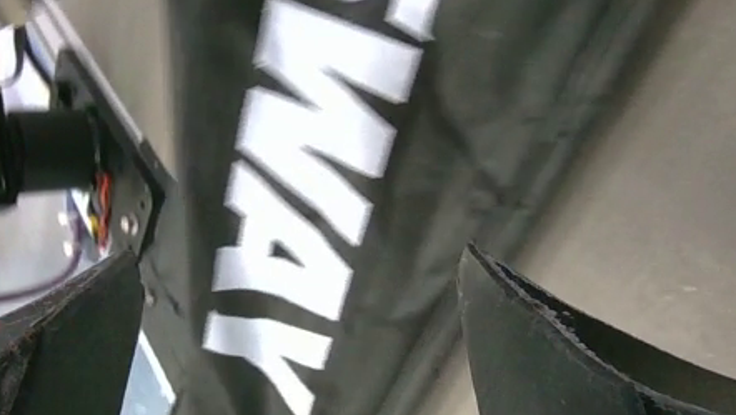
[request] Which way should the end effector shift to line up with the black bag at (408,24), left or right?
[reply] Going by the photo, right.
[request] How much approach distance remains between the fingertips and the black bag at (408,24)? A rough figure will do.
[reply] Approx. 3 inches.
